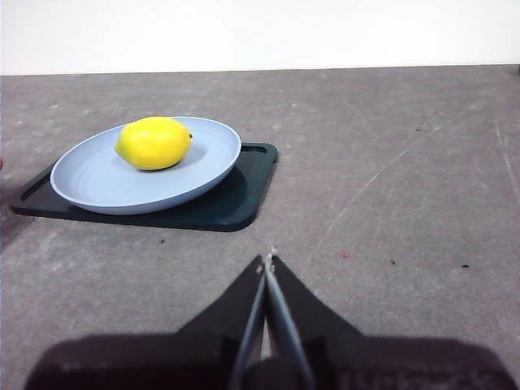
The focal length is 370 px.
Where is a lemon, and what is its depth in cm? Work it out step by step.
Pixel: (154, 142)
Endpoints: (116, 143), (190, 143)
Size in pixels = 190 - 116 = 74 px
Actual size: about 7.7 cm
Distance from the camera = focal length * actual size / size in pixels = 370 * 7.7 / 74 = 38.5 cm
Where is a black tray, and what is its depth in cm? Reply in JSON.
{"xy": [228, 207], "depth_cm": 35.1}
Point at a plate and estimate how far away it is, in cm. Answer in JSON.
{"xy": [91, 176], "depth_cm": 40.7}
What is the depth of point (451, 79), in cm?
62.2
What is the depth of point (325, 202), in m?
0.357
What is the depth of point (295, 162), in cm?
42.5
